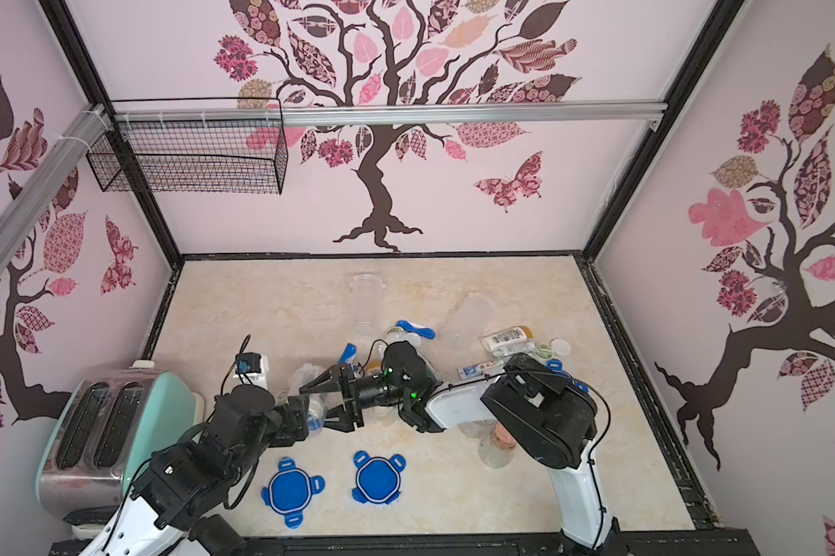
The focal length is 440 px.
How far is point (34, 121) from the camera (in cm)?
75.0
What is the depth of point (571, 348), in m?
1.025
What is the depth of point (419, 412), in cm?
74.4
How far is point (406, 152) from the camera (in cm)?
105.3
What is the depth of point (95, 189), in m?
0.863
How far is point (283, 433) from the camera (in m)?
0.647
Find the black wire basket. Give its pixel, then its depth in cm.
(237, 155), 81.8 cm
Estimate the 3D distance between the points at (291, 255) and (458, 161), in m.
0.525
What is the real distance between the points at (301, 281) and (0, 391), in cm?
67.2
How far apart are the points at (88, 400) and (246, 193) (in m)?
0.484
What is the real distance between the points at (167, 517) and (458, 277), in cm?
90.9
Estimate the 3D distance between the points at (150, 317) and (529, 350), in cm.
96.6
